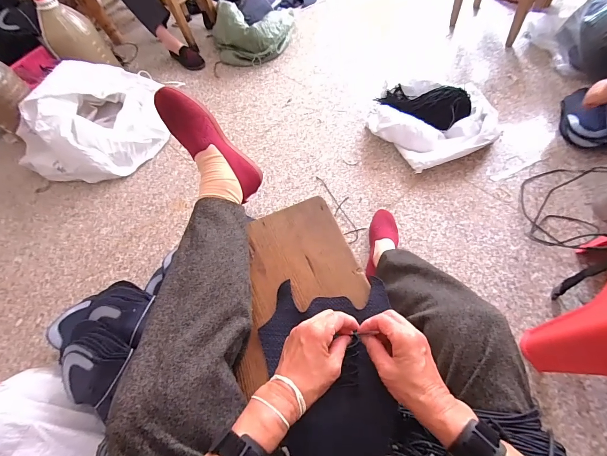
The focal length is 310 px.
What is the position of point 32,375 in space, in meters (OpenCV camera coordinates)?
(-0.654, 0.355, 0.772)

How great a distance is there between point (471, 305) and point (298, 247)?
28.7cm

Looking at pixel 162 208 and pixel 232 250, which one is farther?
pixel 162 208

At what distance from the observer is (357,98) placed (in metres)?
1.24

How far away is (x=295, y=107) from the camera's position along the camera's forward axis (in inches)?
49.72

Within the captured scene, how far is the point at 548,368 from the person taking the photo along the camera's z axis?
693 mm

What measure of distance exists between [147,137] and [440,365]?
1.22 metres

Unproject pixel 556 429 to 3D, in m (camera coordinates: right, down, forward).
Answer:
(0.563, 0.447, 0.673)

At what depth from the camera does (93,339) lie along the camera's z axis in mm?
719

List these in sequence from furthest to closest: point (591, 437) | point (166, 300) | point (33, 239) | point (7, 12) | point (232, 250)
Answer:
point (7, 12)
point (33, 239)
point (591, 437)
point (232, 250)
point (166, 300)

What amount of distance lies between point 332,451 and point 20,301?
3.416 feet

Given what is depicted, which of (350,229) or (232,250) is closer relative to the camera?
(232,250)

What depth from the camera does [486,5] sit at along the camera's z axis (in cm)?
144.0

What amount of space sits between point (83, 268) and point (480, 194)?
129.8 centimetres

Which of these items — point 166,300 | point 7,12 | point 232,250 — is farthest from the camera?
point 7,12

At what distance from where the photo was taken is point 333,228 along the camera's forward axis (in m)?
0.53

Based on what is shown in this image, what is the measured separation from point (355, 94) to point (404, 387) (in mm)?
1178

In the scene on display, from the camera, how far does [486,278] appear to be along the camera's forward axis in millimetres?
846

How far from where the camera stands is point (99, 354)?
70.0 centimetres

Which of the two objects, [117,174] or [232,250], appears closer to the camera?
[232,250]

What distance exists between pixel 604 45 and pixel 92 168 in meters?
1.82

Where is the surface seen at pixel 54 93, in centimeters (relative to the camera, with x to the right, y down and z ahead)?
(-87.4, -47.4, 109.8)

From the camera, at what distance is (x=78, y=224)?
1083 mm
